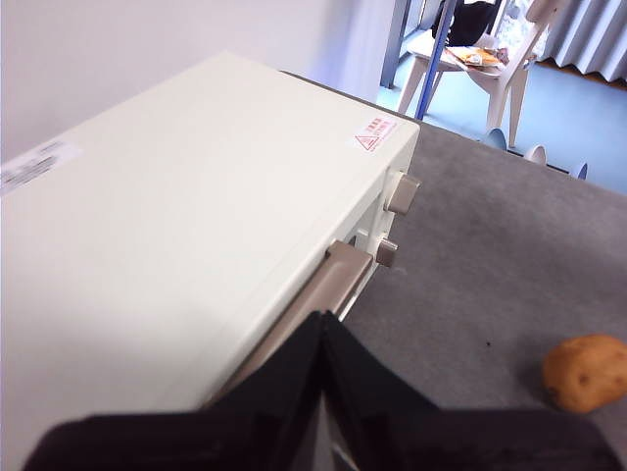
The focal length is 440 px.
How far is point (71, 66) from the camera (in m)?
0.502
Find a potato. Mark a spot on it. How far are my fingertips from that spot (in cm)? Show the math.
Where the fingertips would meet: pixel (324, 343), depth ≈ 12.3 cm
Potato: pixel (584, 370), depth ≈ 39.4 cm
Forward = object depth - fingertip depth = 39.4 - 12.3 = 27.1 cm
Right of the fingertips ≈ 23.1 cm
Down from the fingertips ≈ 8.9 cm
Distance = sqrt(forward^2 + right^2 + down^2) = sqrt(27.1^2 + 23.1^2 + 8.9^2) = 36.7 cm
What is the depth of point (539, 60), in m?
2.903
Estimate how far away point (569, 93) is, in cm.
265.2
